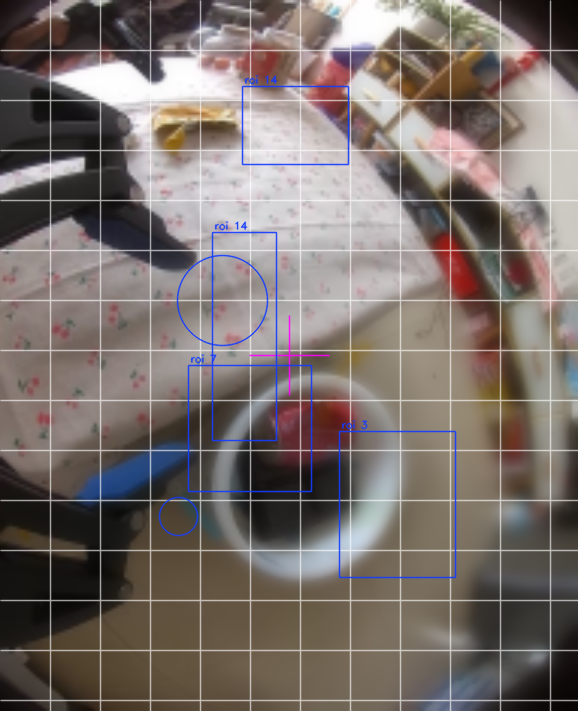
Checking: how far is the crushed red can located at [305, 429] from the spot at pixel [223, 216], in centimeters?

20.4 centimeters.

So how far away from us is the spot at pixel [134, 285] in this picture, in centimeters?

18.3 centimeters.

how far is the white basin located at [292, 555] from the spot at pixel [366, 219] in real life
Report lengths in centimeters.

39.3 centimeters.

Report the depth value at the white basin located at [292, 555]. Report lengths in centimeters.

21.0 centimeters.

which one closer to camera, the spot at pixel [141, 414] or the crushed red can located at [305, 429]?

The spot at pixel [141, 414].

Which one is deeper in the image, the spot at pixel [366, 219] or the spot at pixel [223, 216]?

The spot at pixel [366, 219].

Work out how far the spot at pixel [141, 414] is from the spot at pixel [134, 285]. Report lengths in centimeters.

9.4 centimeters.

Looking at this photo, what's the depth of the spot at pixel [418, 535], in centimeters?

60.4 centimeters.

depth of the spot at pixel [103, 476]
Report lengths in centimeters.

7.3 centimeters.

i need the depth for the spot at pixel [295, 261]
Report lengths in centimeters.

24.4 centimeters.

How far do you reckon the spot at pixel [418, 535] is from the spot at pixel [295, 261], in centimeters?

85.0 centimeters.

